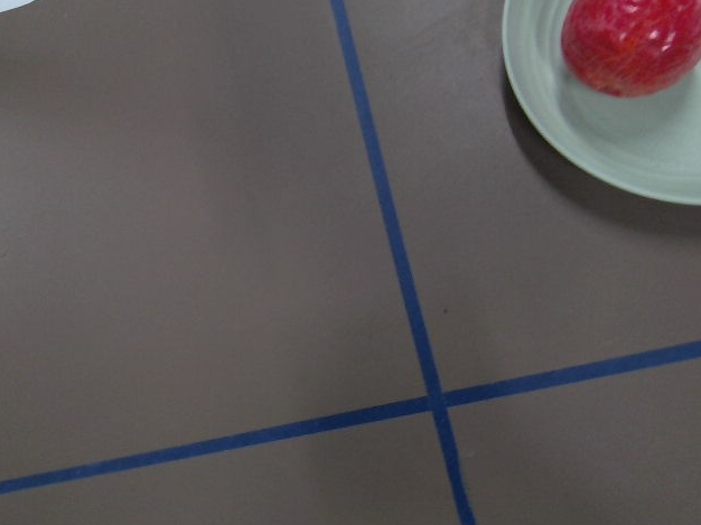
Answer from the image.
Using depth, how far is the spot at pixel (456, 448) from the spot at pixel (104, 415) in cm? Approximately 26.8 cm.
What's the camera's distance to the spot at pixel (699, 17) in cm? Approximately 26.7 cm.
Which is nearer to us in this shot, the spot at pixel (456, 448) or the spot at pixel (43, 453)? The spot at pixel (456, 448).
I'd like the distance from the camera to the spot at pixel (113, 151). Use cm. Approximately 41.6 cm.
